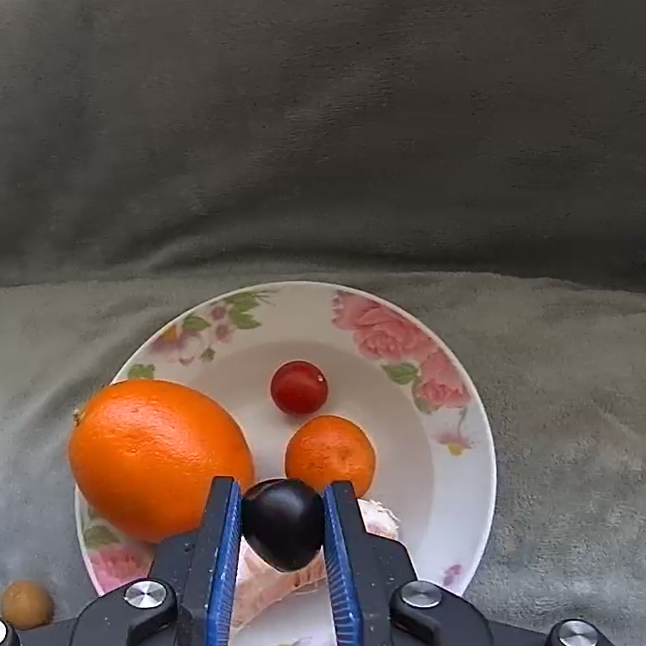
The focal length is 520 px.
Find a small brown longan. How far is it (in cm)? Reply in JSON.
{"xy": [24, 605], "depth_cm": 20.7}
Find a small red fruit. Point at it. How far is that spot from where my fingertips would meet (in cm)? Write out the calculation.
Where the fingertips would meet: pixel (279, 506), depth ≈ 12.9 cm
Small red fruit: pixel (297, 383), depth ≈ 22.6 cm
Ahead = object depth − fingertip depth = 22.6 − 12.9 = 9.7 cm
Right of the fingertips ≈ 0.9 cm
Down from the fingertips ≈ -2.7 cm
Distance = √(ahead² + right² + down²) = √(9.7² + 0.9² + (-2.7)²) = 10.1 cm
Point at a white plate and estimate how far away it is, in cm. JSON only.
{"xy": [391, 372], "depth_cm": 22.2}
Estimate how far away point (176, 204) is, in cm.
28.4
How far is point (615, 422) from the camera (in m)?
0.202
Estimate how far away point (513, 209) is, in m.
0.228
